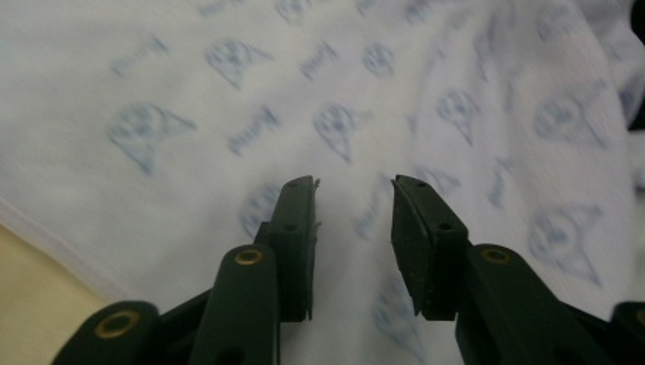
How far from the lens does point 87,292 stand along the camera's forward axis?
4.50 inches

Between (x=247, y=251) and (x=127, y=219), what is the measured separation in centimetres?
7.4

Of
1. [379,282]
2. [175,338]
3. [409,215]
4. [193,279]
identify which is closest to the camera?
[175,338]

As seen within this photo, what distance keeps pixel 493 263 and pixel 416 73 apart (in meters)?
0.146

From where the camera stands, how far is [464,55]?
0.668 ft

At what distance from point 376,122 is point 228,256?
0.119 metres

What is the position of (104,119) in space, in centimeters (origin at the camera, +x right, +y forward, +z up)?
(-8.8, 13.3, 2.6)

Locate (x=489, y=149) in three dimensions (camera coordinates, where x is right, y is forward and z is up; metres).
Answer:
(0.092, 0.182, 0.018)

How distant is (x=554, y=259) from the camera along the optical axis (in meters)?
0.163

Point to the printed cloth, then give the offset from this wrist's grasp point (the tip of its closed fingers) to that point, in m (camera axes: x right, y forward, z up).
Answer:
(230,92), offset (-0.053, 0.040, 0.050)

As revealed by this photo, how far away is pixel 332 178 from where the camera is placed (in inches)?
5.98

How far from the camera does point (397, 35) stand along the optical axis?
0.652ft

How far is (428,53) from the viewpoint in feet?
0.649

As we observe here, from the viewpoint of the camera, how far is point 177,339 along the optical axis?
0.061 metres

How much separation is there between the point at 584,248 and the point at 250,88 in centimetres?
18.1

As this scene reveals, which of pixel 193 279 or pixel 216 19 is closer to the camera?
pixel 193 279

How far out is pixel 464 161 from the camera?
174 mm

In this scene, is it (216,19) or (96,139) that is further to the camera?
(216,19)
